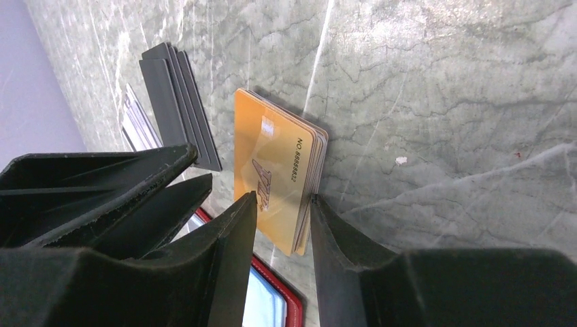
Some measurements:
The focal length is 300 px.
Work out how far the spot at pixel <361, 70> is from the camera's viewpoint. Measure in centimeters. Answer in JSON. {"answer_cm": 10.8}
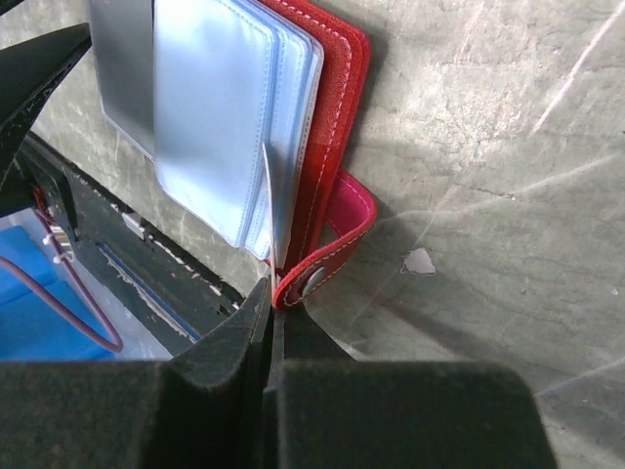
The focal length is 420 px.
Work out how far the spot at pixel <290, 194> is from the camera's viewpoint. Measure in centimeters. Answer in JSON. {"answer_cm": 14.3}
